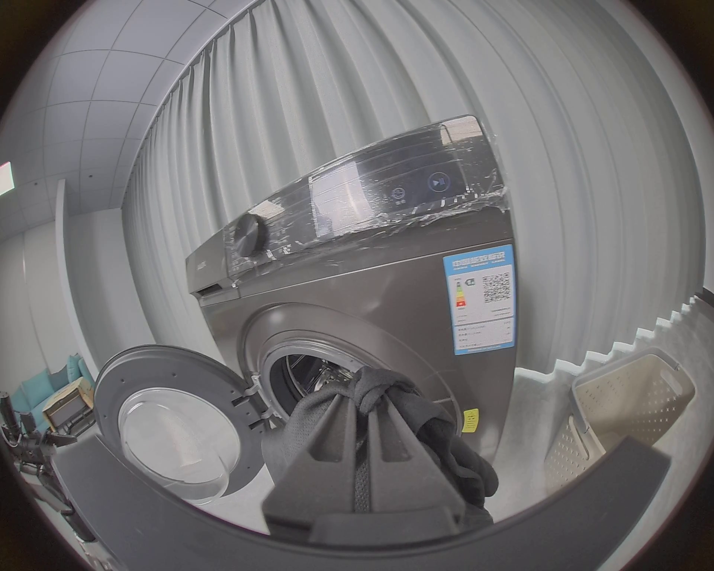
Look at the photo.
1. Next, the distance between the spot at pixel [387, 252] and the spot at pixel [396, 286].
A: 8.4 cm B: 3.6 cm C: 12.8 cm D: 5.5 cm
B
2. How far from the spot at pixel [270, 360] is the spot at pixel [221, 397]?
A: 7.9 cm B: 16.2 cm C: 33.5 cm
B
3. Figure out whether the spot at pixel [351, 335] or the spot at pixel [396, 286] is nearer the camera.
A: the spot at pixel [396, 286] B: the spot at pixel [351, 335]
A
